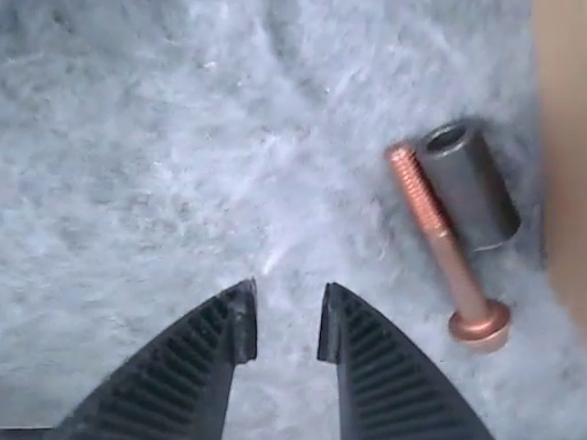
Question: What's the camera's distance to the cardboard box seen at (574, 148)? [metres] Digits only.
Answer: 0.118

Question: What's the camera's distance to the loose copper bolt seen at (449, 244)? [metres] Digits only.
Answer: 0.149

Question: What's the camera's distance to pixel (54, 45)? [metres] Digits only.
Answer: 0.143

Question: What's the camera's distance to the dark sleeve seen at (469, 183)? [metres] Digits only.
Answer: 0.138

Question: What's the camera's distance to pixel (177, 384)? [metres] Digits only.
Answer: 0.094

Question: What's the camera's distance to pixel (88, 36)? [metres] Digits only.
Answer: 0.141

